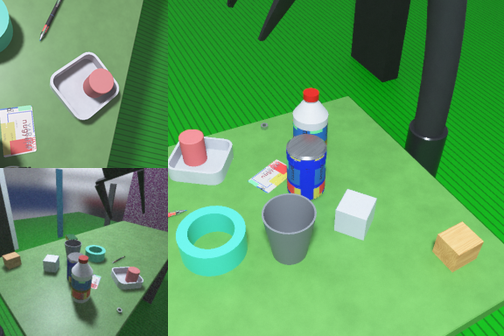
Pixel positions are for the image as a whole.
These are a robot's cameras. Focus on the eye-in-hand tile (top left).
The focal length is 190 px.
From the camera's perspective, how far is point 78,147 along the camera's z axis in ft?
1.227

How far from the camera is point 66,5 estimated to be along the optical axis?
0.434 m

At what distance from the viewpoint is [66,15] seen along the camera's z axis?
428 millimetres

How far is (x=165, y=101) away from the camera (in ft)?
4.916

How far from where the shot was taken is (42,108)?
377 mm

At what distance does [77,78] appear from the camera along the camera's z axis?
40.0 centimetres

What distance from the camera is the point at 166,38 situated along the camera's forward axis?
64.21 inches

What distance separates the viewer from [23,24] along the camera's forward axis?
0.405 metres

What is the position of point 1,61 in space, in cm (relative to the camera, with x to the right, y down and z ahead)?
(-15.1, -4.0, 38.2)

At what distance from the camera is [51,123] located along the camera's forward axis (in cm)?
37.4

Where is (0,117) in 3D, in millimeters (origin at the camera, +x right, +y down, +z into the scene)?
(-146, 60, 360)
